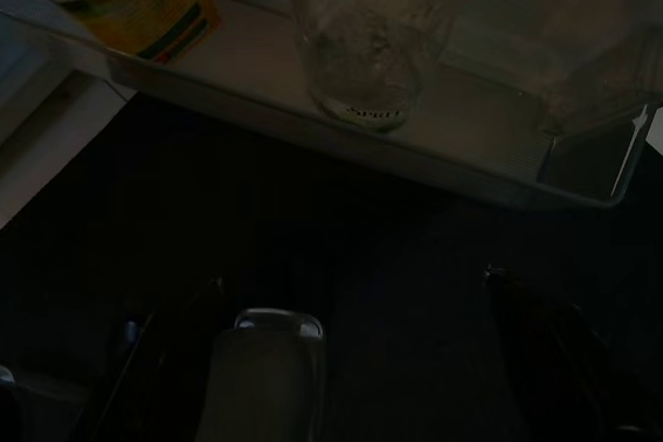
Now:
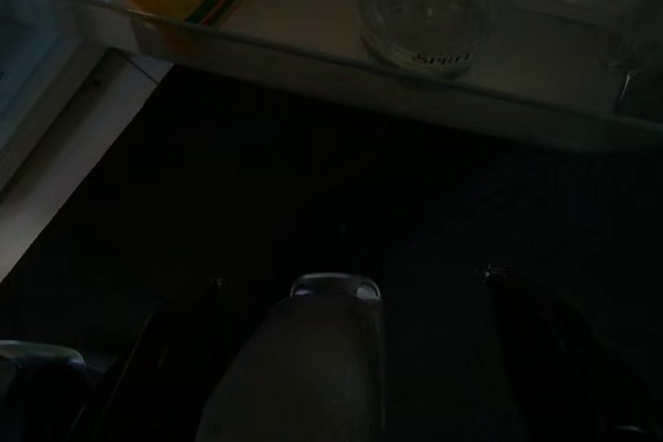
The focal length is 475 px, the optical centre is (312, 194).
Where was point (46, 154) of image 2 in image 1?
[4, 162]
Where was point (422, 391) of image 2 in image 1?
[364, 427]
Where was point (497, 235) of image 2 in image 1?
[446, 276]
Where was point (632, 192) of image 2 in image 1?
[573, 243]
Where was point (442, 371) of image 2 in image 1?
[385, 407]
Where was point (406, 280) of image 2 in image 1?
[356, 314]
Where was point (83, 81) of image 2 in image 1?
[51, 92]
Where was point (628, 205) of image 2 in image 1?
[570, 255]
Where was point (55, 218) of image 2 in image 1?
[7, 227]
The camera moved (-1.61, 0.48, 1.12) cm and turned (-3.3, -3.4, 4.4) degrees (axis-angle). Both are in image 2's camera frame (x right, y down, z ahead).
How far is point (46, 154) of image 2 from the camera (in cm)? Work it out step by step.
In image 1: (4, 162)
Lens distortion: small
Corrected for the turn = (4, 162) rotated by (3.3, 3.4, -4.4) degrees = (39, 158)
Parallax in x = 39 - 46 = -7 px, too small to triangulate
Estimated depth ≈ 62.6 cm
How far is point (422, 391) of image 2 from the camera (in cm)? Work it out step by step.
In image 1: (364, 427)
Lens distortion: small
Corrected for the turn = (364, 427) rotated by (3.3, 3.4, -4.4) degrees = (407, 390)
Parallax in x = 407 - 422 = -15 px
Pixels from centre = 407 - 312 = 95 px
Depth = (focal length * move right - pixels from centre * move ahead) / parallax = (475 * (-1.61) - 95 * 1.12) / (-15) = (-764.75 - 106.4) / (-15) = -871.15 / (-15) = 58.1 cm
